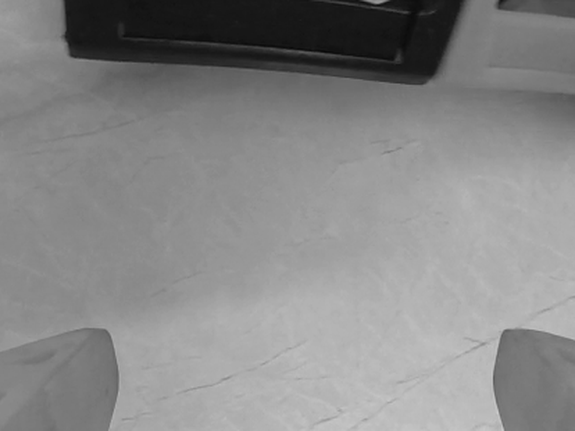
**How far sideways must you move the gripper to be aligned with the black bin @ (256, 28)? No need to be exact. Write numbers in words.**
left: fifteen millimetres

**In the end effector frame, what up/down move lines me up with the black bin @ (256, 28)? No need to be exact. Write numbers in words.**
up: thirty-four millimetres

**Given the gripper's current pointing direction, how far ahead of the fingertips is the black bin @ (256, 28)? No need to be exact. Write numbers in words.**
one hundred millimetres

